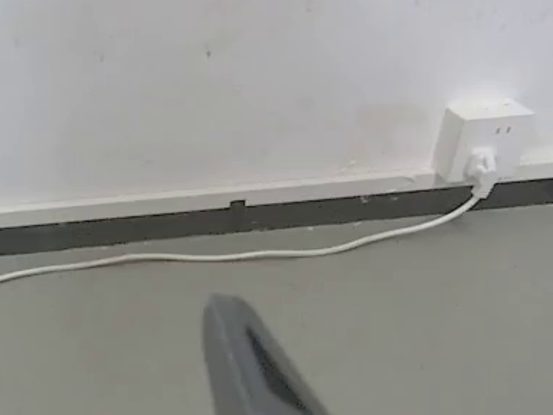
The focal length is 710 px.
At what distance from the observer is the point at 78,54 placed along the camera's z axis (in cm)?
77.2

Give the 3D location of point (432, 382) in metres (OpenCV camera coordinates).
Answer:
(0.153, 0.179, 0.787)

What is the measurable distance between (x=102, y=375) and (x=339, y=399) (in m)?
0.239

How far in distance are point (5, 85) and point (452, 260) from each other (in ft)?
1.920

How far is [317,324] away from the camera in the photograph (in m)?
0.834

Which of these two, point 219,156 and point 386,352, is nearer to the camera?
point 386,352

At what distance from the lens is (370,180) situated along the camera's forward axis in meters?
0.979

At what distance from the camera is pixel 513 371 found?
0.818 metres

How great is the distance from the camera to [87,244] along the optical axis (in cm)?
88.4

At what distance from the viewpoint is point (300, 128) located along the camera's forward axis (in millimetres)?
911

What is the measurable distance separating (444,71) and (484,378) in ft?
1.198

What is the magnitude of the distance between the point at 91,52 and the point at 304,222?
1.178 feet

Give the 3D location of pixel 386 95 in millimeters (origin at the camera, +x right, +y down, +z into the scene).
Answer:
(122, -132, 934)

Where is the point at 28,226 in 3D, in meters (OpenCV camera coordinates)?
(-0.303, 0.019, 0.847)

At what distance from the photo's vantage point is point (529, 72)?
997 mm

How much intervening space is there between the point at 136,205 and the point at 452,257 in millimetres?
396

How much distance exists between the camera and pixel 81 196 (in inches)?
33.81

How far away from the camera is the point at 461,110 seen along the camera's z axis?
0.980 m

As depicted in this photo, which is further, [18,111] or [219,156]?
[219,156]

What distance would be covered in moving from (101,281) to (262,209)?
0.745 feet
